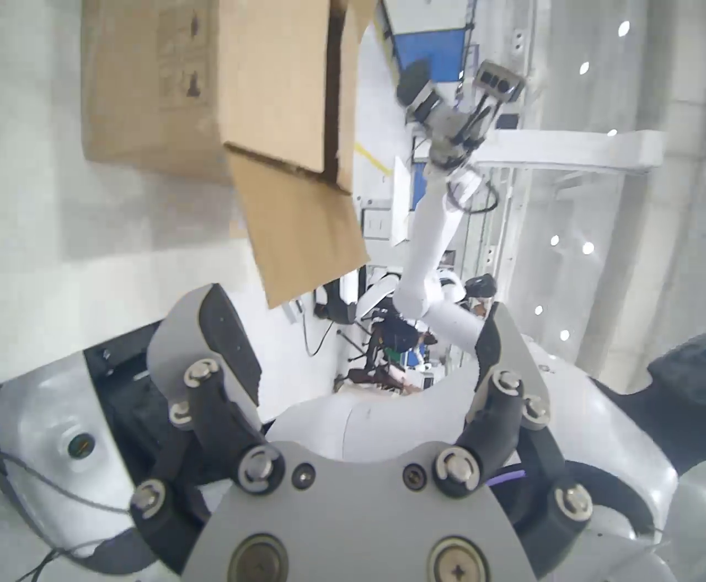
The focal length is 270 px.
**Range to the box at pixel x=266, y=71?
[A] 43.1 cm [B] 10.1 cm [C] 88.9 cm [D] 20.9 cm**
D

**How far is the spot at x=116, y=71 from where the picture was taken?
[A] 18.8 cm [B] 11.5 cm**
A

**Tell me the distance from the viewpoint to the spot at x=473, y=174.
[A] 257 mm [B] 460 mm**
B

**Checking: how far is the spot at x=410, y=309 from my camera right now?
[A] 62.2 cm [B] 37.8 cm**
A

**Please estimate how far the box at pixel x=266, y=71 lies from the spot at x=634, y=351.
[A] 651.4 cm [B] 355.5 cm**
A

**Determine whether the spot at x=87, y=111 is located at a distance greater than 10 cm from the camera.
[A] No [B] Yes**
B

